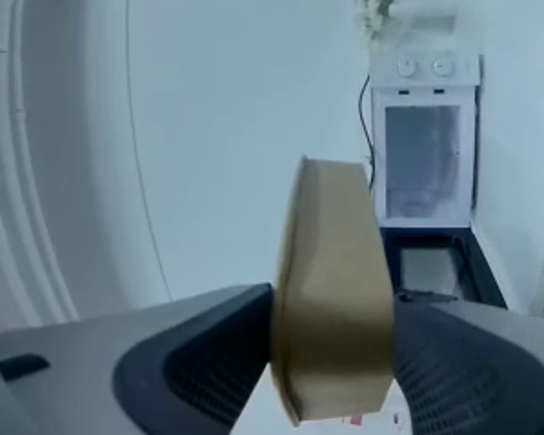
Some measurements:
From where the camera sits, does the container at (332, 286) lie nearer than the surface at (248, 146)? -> yes
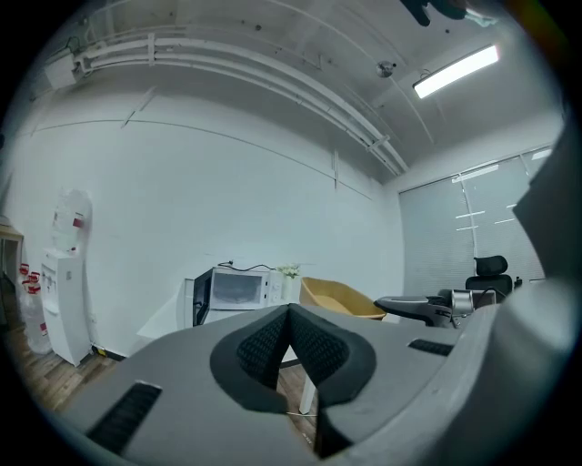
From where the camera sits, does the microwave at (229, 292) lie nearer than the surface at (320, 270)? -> yes
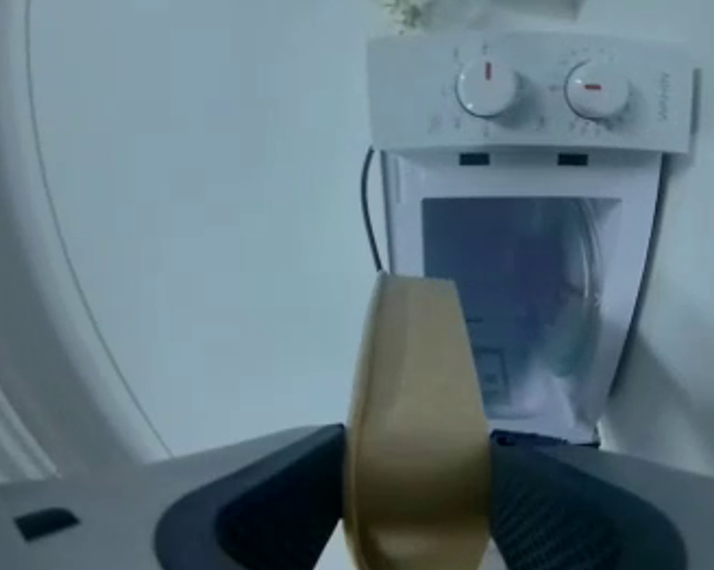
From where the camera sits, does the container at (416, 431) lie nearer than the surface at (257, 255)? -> yes
